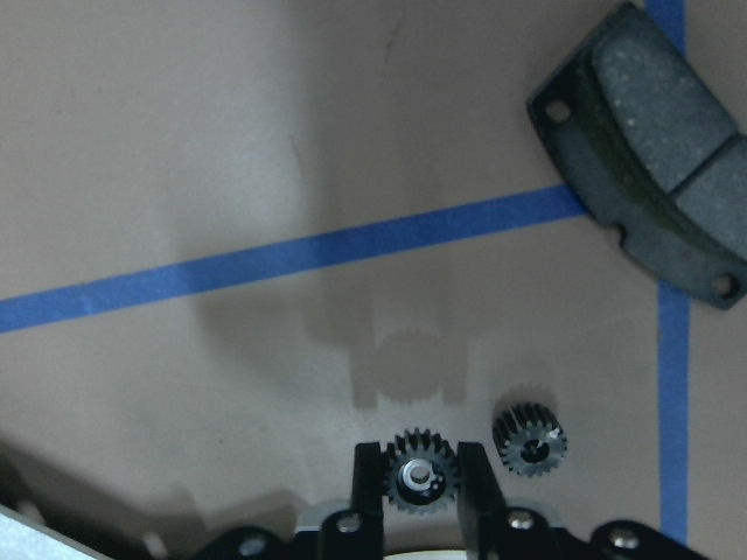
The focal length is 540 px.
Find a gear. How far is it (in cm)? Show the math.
Location: (530, 440)
Opposite edges: (512, 406), (545, 472)
Apparent size = sqrt((545 - 512)^2 + (472 - 406)^2) = 74 px
Physical size ≈ 2.2 cm
Depth = focal length * physical size / apparent size = 540 * 2.2 / 74 = 16.1 cm
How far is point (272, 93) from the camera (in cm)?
14.1
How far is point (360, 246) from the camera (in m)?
0.156
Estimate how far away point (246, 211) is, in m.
0.151
